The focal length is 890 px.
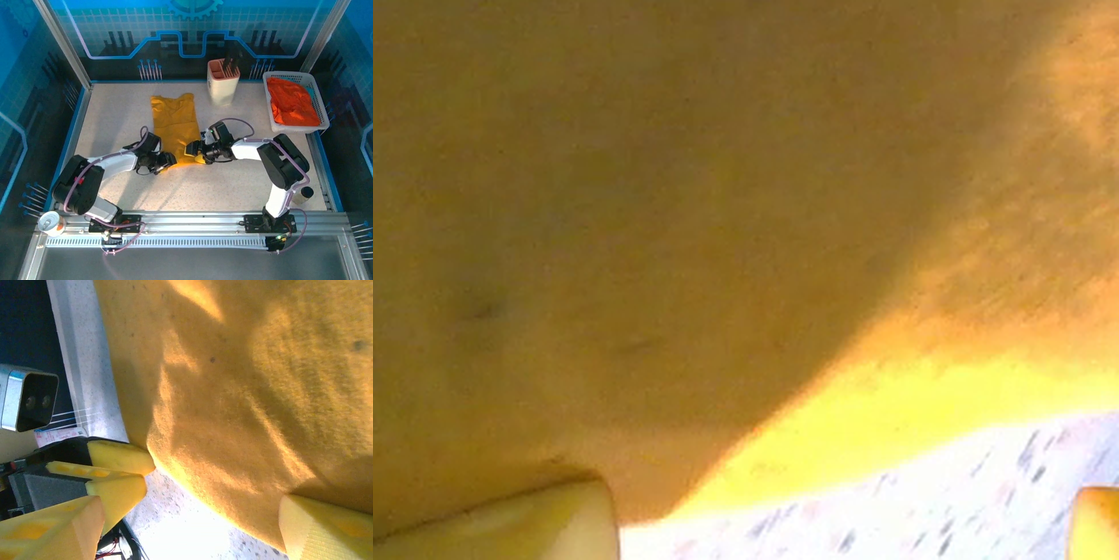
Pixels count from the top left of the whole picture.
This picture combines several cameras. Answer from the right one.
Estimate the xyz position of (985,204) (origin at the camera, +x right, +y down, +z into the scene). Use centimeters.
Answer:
(2.7, -0.8, 9.7)

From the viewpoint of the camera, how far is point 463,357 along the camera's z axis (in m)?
0.080

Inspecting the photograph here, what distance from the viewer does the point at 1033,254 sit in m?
0.103

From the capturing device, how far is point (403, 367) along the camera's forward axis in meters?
0.078

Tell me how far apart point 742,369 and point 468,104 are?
0.038 meters

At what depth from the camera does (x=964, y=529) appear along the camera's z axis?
5.38 inches

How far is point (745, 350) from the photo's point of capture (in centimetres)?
9.2

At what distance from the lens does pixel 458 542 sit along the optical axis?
80 millimetres

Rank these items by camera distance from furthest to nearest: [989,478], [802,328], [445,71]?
[989,478], [802,328], [445,71]

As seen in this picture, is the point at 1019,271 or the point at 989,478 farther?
the point at 989,478

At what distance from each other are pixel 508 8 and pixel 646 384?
3.8cm

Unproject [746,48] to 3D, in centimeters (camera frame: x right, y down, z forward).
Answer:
(0.0, -2.1, 7.8)

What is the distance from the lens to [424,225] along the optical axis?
74 mm

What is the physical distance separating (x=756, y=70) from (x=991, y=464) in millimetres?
79

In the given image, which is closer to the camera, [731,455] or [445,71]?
[445,71]

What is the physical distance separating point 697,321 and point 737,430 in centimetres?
1.5

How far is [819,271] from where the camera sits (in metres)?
0.092
